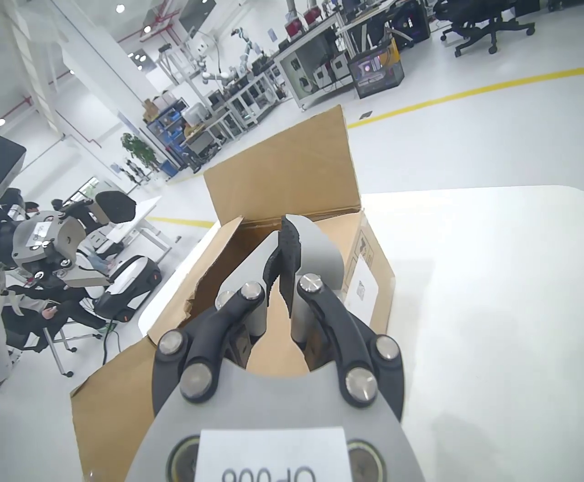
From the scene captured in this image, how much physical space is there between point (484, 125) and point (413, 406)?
1711 millimetres

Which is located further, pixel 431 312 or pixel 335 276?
pixel 431 312

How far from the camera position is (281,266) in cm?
11.7

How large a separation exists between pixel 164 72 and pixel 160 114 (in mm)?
1113

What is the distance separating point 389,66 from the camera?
214.8cm

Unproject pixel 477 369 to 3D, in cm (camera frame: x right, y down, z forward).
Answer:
(21.6, 15.0, 21.9)

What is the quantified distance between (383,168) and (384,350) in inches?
65.82

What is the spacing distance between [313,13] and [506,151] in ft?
10.59

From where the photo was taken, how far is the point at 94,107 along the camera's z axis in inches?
193.39

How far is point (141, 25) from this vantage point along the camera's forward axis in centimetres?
427.8

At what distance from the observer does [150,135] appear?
4757 mm

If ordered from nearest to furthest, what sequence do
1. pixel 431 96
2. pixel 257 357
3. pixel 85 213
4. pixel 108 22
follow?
pixel 257 357 → pixel 85 213 → pixel 431 96 → pixel 108 22

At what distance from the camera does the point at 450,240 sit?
1.080 ft

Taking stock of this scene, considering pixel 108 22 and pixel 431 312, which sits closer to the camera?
pixel 431 312

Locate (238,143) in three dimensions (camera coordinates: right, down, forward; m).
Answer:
(-0.904, -1.871, 4.505)

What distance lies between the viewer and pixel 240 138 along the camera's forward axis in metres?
4.68

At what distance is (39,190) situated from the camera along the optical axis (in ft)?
14.41

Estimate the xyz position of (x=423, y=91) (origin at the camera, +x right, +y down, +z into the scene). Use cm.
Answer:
(128.7, -128.3, 185.7)

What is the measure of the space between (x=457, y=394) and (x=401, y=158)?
1558mm

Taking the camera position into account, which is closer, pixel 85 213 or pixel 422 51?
pixel 85 213

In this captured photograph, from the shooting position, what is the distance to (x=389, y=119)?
187.5 cm

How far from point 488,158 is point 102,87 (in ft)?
18.50

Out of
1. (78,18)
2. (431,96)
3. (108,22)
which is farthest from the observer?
(108,22)
